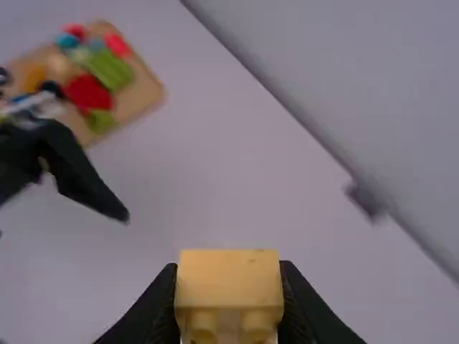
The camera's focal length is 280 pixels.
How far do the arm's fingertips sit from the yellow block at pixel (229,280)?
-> 0.4 inches
